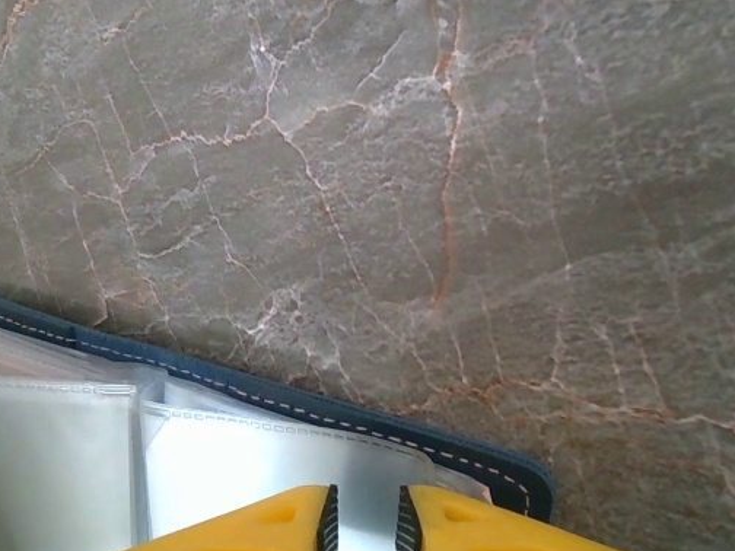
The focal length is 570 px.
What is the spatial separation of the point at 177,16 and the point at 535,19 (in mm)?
64

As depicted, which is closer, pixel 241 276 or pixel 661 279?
pixel 661 279

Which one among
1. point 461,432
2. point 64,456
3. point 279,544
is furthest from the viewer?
point 64,456

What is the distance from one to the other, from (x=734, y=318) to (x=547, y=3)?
0.048 metres

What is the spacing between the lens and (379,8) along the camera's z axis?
87 mm

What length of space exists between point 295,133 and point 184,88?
1.01 inches

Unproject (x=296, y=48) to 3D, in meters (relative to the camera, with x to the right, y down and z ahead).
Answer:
(-0.012, -0.037, 0.095)

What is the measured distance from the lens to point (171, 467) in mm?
111

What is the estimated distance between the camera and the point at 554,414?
84 mm

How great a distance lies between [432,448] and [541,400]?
2.0cm

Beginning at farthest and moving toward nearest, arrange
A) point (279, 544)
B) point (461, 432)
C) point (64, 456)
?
point (64, 456), point (461, 432), point (279, 544)

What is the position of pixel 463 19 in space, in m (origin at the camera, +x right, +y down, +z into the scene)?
(0.014, -0.036, 0.082)

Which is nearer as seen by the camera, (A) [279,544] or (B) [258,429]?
(A) [279,544]

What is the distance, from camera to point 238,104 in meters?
0.101

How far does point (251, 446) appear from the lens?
10.3cm

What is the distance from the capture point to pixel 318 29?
3.64 inches

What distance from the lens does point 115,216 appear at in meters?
0.119

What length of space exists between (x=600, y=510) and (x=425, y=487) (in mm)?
26

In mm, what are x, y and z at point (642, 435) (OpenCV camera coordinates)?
(39, 23, 79)

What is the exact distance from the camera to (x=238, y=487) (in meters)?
0.105

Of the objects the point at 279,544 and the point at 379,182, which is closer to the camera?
the point at 279,544

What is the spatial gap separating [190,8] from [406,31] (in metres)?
0.043

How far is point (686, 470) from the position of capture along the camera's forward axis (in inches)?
3.04
